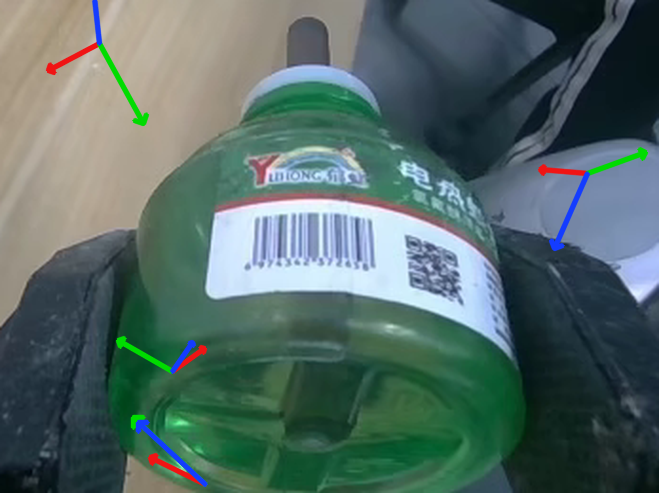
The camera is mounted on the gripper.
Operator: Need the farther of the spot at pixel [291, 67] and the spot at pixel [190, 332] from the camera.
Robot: the spot at pixel [291, 67]
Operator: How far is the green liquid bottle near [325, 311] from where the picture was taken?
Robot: approximately 6.6 cm
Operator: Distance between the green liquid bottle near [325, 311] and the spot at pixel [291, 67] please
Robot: approximately 5.3 cm
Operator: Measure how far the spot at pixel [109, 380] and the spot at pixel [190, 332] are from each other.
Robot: approximately 1.4 cm
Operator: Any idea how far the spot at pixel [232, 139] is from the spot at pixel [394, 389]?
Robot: approximately 3.3 cm
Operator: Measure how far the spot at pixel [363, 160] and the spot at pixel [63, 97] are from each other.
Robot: approximately 20.1 cm
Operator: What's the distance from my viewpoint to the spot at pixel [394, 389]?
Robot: approximately 7.3 cm
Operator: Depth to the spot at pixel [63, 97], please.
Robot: approximately 25.0 cm
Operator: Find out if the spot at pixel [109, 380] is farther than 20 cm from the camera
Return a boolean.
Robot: false
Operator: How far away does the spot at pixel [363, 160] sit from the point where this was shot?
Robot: approximately 7.9 cm
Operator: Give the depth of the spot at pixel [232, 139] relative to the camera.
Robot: approximately 8.5 cm
